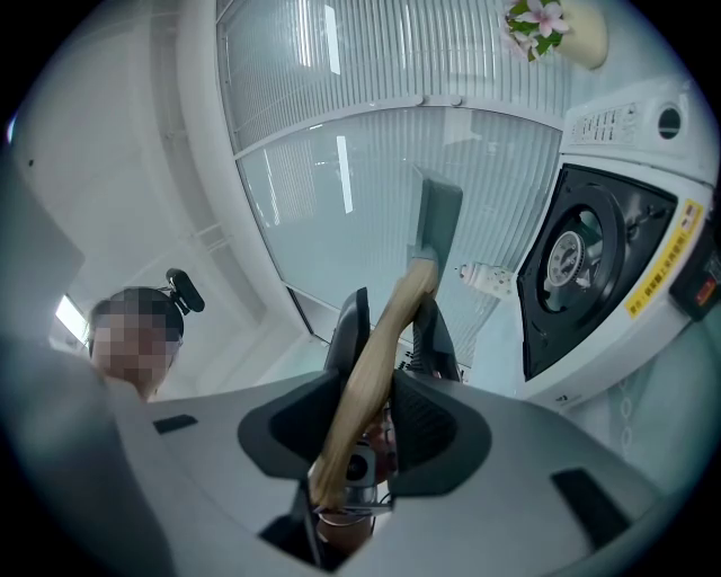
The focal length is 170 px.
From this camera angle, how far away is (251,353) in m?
2.217

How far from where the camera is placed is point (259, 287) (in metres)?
2.257

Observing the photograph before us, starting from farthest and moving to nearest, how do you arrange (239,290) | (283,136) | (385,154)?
(239,290) → (283,136) → (385,154)

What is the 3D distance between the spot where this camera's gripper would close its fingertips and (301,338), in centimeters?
236.5

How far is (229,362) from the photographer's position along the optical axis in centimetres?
208.4

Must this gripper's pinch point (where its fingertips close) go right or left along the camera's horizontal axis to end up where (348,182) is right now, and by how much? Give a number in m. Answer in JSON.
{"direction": "left", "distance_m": 0.050}

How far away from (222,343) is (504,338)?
128.70 inches

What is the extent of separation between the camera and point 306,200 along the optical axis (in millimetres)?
762

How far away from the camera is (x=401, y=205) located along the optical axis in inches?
21.56

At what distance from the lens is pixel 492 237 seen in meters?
0.442

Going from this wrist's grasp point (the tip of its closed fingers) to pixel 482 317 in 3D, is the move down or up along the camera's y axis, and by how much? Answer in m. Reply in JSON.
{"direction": "down", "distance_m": 0.072}

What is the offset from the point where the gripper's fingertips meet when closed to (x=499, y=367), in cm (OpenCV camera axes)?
(36.3, 15.8, 24.4)

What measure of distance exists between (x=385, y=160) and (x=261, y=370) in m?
2.635

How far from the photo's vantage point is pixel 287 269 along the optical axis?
1.368 m

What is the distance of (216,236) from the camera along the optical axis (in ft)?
5.605

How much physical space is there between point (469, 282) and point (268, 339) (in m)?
2.743

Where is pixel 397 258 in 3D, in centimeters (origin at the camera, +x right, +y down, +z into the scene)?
(14.1, -12.1, 69.9)

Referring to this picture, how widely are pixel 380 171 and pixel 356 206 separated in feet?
0.574

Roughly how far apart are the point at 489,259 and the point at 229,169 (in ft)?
5.494

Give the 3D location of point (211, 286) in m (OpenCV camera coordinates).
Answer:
(-2.009, -0.009, 1.802)

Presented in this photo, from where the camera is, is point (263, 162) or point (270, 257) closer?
point (263, 162)

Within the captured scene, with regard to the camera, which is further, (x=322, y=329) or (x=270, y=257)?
(x=322, y=329)

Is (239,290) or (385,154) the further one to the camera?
(239,290)

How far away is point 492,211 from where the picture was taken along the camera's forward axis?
398 millimetres

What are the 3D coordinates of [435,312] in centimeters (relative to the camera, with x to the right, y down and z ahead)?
(5.1, 1.8, 11.4)

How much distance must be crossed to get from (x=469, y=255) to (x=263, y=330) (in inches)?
115.12

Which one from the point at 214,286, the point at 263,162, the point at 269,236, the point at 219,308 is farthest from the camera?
the point at 219,308
